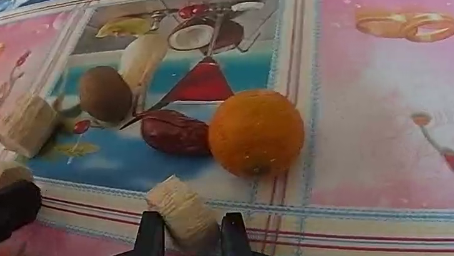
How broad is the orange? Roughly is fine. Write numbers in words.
Three centimetres
